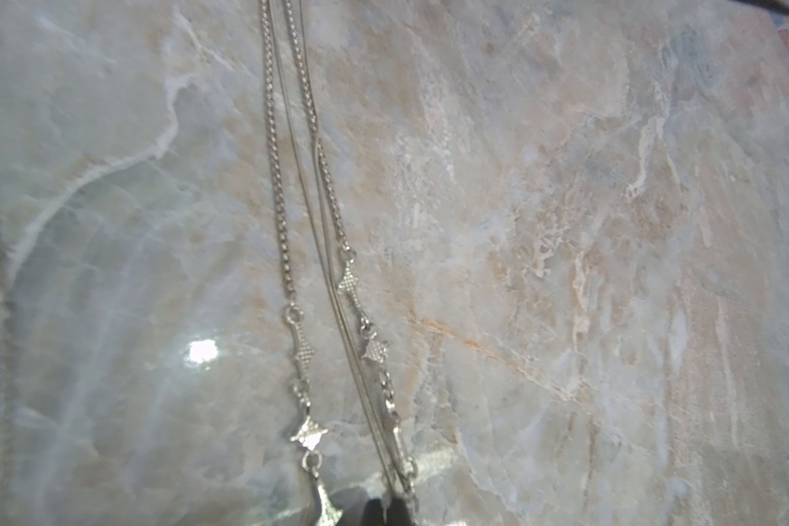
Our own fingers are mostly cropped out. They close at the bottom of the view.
Input: For the fingertips to meet the small star links near (x=303, y=355), what sideways, vertical and forward/back shift is required? Report lengths in centimetres. Roughly is fine.
Output: It's 2 centimetres to the left, 3 centimetres up and 2 centimetres forward.
